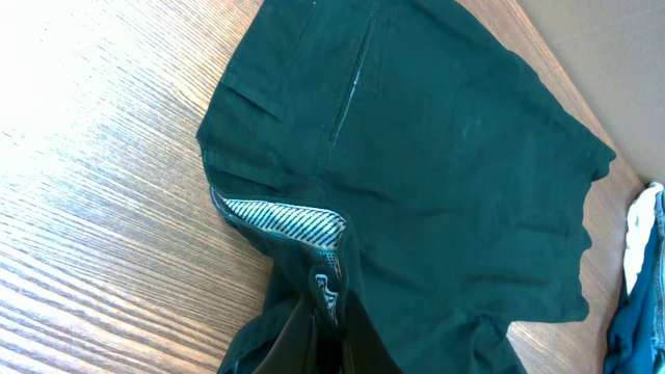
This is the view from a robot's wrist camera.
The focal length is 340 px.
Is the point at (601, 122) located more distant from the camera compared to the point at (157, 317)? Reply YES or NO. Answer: YES
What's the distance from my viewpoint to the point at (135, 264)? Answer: Looks like 20.5cm.
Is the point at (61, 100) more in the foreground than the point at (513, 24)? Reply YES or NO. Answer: YES
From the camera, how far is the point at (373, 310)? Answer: Roughly 28.1cm from the viewpoint.
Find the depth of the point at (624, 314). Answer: Somewhere near 51.3cm.
